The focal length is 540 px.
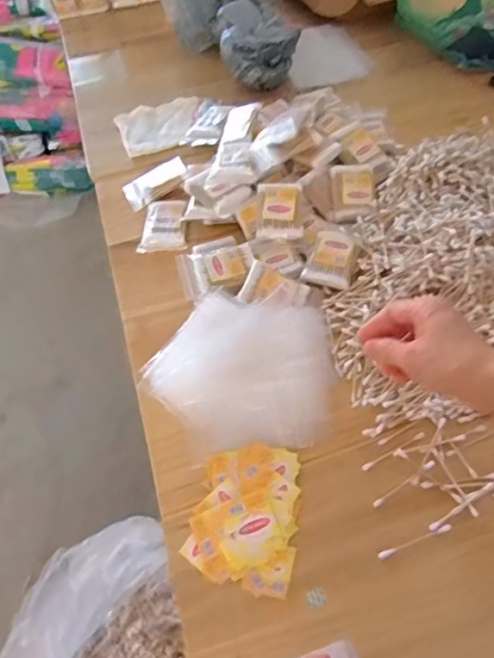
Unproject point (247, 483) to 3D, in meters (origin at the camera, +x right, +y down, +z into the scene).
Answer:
(0.000, 0.139, 0.500)

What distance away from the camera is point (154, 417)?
1.837 feet

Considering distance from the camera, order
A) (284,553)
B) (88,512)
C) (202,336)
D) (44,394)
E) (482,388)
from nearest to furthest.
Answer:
(482,388)
(284,553)
(202,336)
(88,512)
(44,394)

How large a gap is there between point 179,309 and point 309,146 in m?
0.27

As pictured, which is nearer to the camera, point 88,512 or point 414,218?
point 414,218

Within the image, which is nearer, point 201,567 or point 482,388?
point 482,388

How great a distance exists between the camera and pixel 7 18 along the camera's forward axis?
1.41 metres

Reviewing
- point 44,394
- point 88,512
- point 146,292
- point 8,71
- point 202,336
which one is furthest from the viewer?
point 8,71

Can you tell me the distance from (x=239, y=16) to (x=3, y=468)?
929 millimetres

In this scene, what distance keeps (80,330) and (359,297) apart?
2.635 ft

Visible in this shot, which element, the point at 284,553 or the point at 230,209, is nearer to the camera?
the point at 284,553

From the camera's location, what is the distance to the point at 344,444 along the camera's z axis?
524 mm

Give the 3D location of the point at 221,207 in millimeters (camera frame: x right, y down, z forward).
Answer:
(-30, -147, 655)

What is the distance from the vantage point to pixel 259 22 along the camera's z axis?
0.78 m

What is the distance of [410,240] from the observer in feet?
1.91

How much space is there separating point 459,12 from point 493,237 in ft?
1.35

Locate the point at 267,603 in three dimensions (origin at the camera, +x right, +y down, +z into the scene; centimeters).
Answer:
(1.8, 23.2, 47.5)

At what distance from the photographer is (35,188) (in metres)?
1.51

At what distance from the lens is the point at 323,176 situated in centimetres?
67.4

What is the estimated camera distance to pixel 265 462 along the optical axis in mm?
518

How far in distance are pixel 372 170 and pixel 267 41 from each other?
290 millimetres

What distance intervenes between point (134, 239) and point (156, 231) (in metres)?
0.03

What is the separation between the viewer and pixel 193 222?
0.70m
